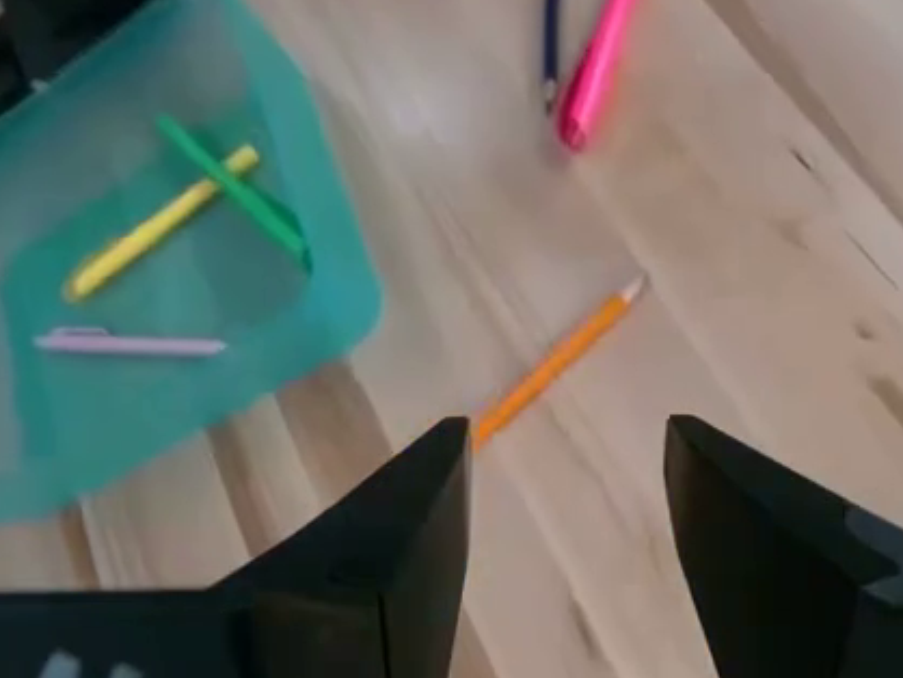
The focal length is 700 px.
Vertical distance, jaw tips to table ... 17.6 centimeters
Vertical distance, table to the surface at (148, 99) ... 2.6 centimeters
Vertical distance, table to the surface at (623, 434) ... 0.0 centimeters
